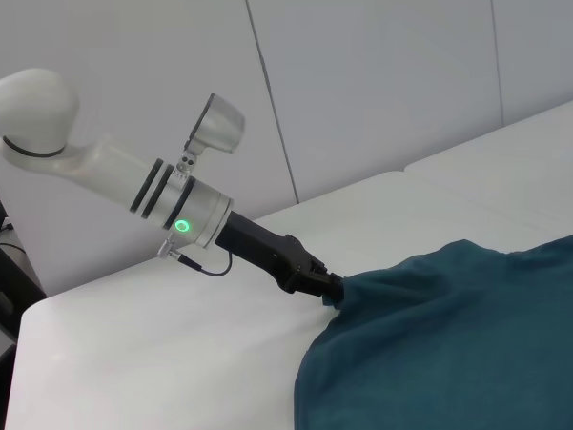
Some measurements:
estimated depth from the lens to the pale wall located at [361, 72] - 0.920 m
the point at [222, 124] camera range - 0.536 m
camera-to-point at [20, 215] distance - 0.837 m
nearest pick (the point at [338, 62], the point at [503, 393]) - the point at [503, 393]
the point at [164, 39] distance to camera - 0.805 m
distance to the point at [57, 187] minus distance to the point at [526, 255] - 0.223 m
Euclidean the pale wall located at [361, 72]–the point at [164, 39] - 0.311 m
